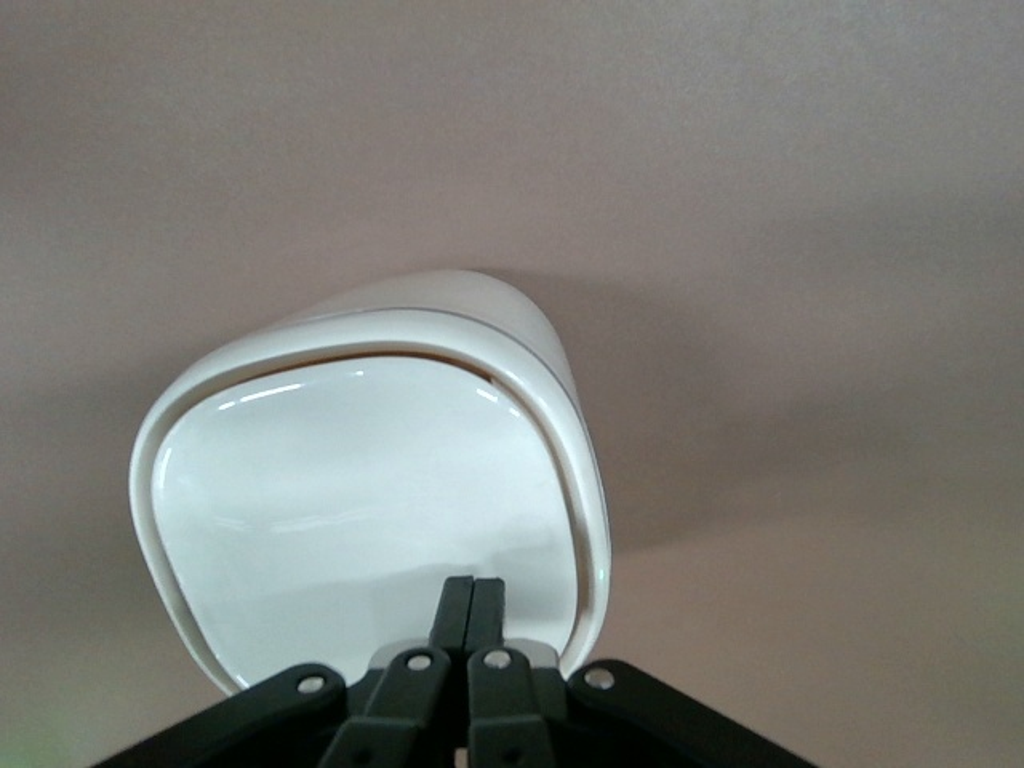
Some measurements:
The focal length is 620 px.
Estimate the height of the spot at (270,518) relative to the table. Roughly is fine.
14 centimetres
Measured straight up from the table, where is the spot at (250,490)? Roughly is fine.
14 centimetres
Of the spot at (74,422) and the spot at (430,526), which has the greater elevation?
the spot at (430,526)
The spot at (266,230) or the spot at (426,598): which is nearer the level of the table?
the spot at (266,230)
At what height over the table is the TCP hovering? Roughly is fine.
14 centimetres
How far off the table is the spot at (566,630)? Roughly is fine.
14 centimetres
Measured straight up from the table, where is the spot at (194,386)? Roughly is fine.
14 centimetres
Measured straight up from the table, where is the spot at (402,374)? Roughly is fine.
14 centimetres
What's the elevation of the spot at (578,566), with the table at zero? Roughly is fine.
14 centimetres
